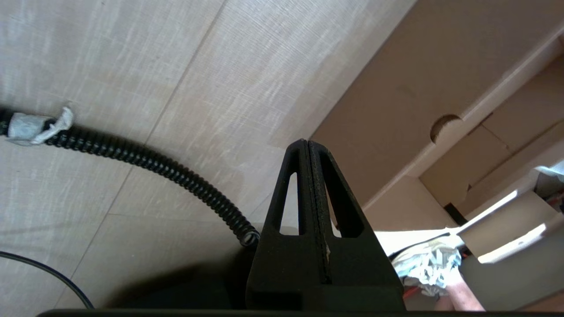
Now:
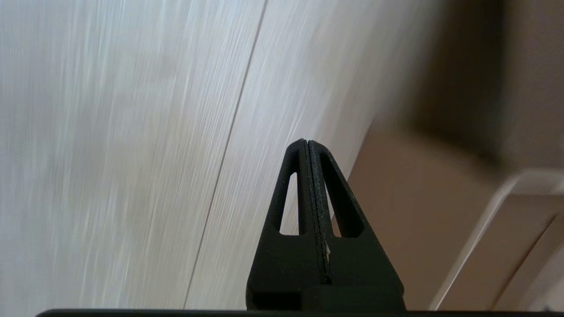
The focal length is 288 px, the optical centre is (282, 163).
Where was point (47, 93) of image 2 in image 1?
out of view
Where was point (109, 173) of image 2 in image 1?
out of view
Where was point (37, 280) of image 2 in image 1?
out of view
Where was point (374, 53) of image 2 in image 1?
out of view
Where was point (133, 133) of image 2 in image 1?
out of view
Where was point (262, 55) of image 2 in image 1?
out of view
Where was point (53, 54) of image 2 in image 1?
out of view
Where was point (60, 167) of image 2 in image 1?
out of view
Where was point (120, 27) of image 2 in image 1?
out of view
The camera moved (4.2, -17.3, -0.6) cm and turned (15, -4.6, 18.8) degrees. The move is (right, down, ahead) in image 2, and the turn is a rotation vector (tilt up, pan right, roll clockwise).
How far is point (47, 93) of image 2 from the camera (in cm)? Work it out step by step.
Same point in image 1: out of view, so can't triangulate
Depth by eye ≈ 15.2 cm
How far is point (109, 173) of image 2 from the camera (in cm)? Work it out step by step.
Same point in image 1: out of view, so can't triangulate
Depth by eye ≈ 18.2 cm
